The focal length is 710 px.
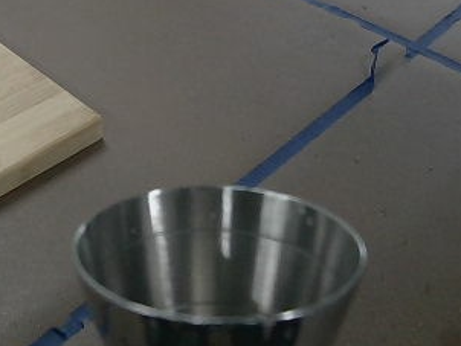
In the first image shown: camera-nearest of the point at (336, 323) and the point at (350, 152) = the point at (336, 323)
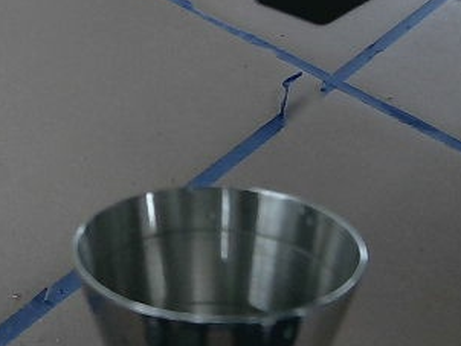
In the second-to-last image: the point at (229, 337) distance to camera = 0.104 m
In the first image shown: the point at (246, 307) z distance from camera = 0.154 m
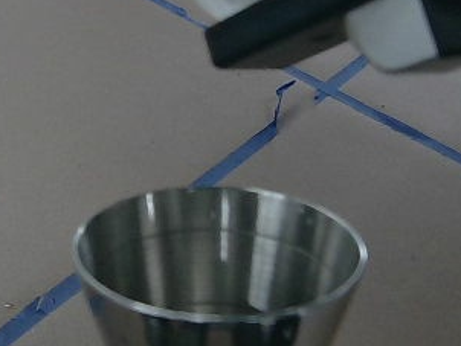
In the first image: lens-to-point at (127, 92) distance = 0.464 m
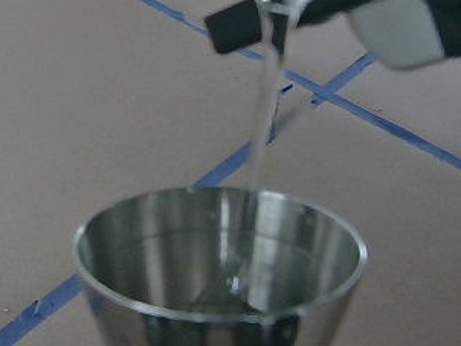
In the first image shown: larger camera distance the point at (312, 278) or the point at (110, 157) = the point at (110, 157)
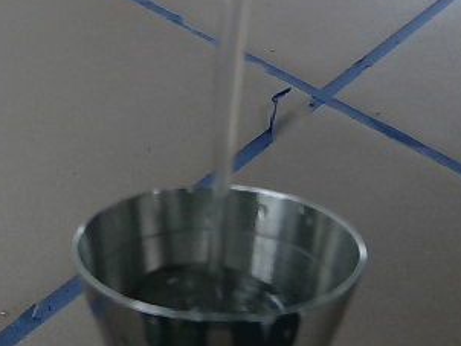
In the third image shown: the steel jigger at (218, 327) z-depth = 0.111 m
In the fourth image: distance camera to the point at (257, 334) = 0.109 m
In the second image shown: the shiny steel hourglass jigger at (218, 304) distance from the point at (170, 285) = 0.012 m
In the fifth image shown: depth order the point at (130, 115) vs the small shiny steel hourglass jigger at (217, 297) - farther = the point at (130, 115)
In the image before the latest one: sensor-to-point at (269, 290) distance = 0.147 m
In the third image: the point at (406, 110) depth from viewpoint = 0.498 m
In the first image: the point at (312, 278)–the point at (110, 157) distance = 0.289 m
